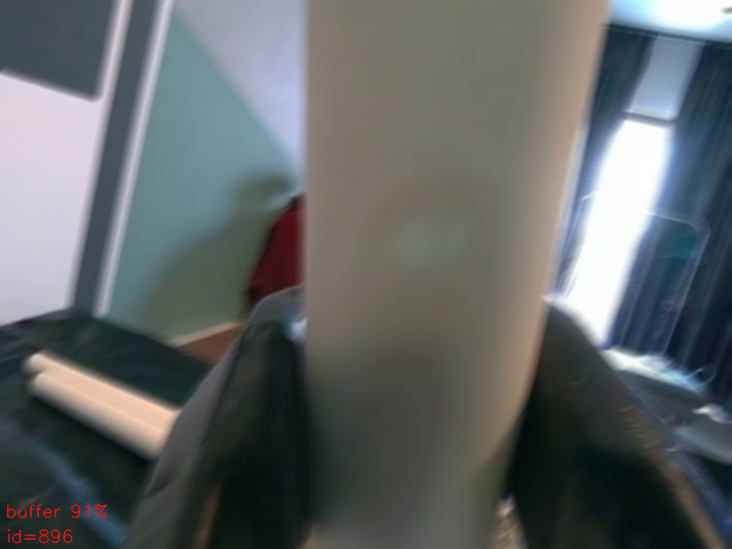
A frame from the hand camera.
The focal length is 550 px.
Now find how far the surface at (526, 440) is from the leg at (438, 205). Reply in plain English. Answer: Approximately 33 millimeters.
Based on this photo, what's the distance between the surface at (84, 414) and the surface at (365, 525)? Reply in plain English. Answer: I'd say 642 millimeters.
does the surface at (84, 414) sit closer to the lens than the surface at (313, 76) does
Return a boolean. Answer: false
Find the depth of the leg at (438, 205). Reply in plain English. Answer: It's about 57 millimeters away.
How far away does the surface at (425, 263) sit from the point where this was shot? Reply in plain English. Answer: Roughly 59 millimeters from the viewpoint.
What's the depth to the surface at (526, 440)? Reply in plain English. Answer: Maybe 69 millimeters.
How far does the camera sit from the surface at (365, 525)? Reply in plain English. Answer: The surface at (365, 525) sits about 71 millimeters away.
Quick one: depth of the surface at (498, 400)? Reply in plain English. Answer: Looks like 65 millimeters.
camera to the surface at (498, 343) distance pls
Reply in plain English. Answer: It's roughly 62 millimeters from the lens.
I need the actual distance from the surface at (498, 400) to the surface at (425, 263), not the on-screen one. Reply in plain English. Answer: Somewhere around 20 millimeters.
